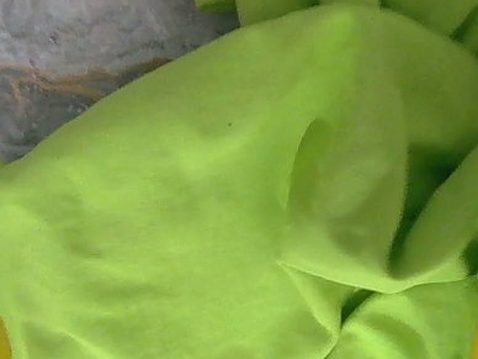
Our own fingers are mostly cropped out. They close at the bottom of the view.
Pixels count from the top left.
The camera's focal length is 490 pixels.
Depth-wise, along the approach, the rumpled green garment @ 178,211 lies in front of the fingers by 5.1 centimetres.
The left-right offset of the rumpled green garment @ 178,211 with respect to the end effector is 1.8 centimetres to the left.
